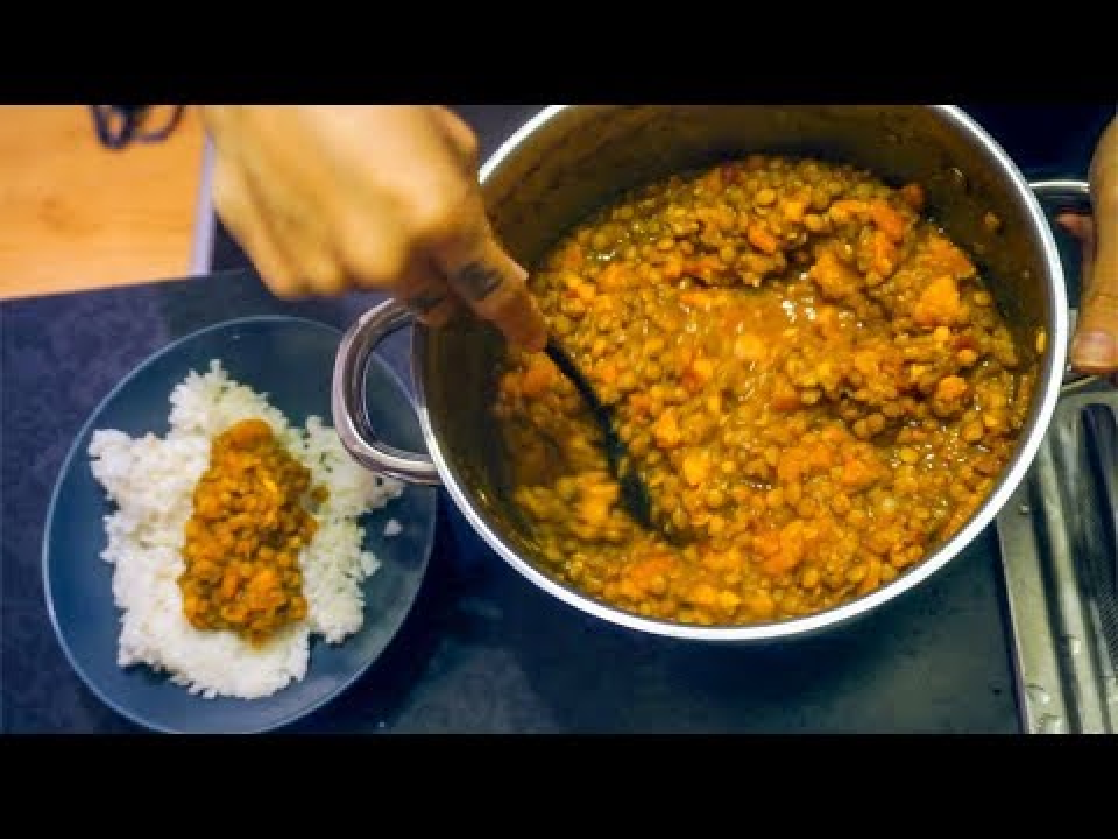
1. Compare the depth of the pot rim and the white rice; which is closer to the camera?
The pot rim
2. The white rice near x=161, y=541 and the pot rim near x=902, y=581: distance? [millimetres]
350 mm
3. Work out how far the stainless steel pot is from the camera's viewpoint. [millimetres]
725 mm
